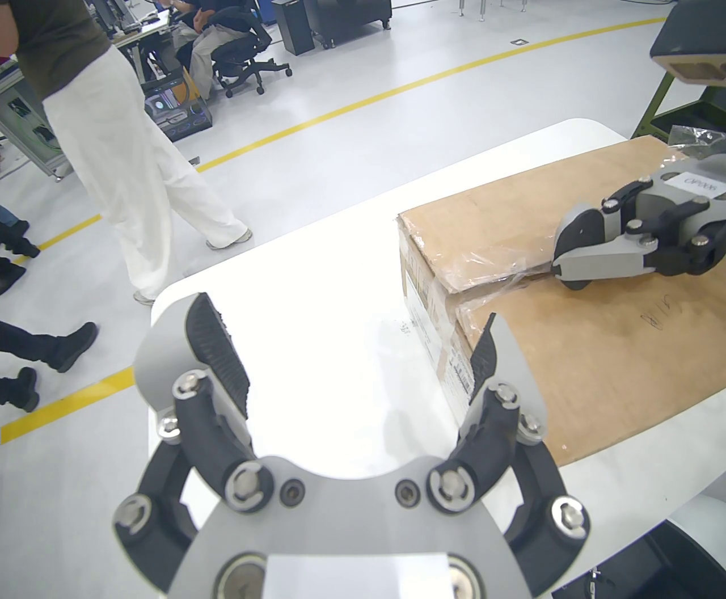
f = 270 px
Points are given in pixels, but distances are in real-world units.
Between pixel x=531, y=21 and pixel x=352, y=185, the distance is three hundred eighteen centimetres.
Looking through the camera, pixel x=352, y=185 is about one hundred sixty-three centimetres away.
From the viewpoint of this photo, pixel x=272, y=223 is one hundred fifty-eight centimetres away.
